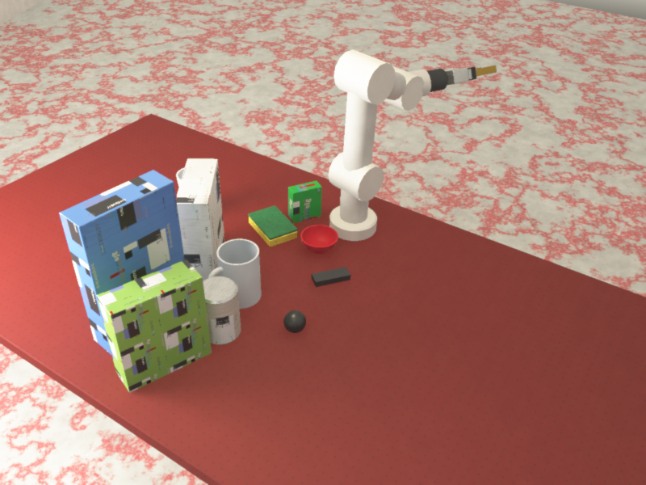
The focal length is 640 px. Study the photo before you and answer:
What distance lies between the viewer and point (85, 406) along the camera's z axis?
1847 mm

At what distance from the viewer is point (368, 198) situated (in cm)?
140.2

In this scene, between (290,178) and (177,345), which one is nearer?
(177,345)

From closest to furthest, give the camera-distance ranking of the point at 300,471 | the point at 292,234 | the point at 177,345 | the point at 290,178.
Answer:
the point at 300,471
the point at 177,345
the point at 292,234
the point at 290,178

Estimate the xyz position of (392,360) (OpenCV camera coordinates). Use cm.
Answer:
(12.6, 21.4, 117.3)

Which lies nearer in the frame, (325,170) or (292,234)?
(292,234)

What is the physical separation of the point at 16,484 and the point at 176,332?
2.955ft

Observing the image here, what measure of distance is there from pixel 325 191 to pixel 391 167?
1382 mm

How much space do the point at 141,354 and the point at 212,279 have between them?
0.19m

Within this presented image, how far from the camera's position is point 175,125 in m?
1.88

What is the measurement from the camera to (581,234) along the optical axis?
2.57 metres

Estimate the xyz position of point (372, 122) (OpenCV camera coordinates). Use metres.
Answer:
(0.101, -0.244, 1.308)

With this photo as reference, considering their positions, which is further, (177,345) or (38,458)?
(38,458)

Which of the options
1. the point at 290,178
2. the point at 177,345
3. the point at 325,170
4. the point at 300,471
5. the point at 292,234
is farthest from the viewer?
the point at 325,170

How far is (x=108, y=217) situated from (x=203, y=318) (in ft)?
0.78

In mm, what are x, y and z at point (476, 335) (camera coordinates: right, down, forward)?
(292, 177, 1228)

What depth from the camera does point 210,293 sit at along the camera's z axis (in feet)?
3.74

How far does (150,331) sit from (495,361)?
2.017 feet

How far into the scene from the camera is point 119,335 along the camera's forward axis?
1019mm

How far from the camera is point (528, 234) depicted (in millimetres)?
2556

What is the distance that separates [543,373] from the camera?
115.6 centimetres

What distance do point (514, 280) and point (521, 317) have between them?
113 mm

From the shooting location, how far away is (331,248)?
4.578 feet
